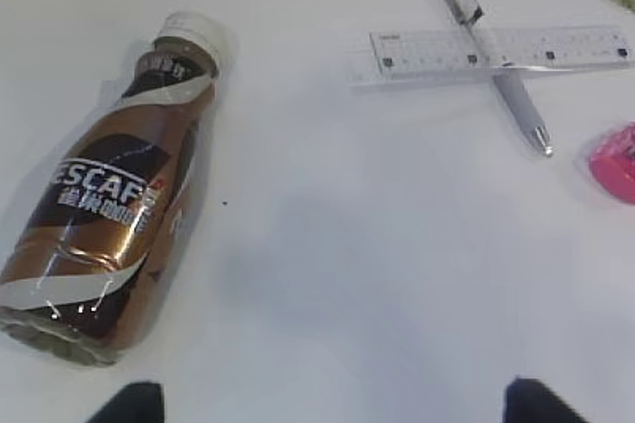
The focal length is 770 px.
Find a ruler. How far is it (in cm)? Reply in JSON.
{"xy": [390, 56], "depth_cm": 42.4}
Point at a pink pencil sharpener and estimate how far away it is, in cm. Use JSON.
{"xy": [632, 163], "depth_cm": 40.4}
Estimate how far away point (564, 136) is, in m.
0.42
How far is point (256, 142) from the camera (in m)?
0.39
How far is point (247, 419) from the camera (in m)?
0.34
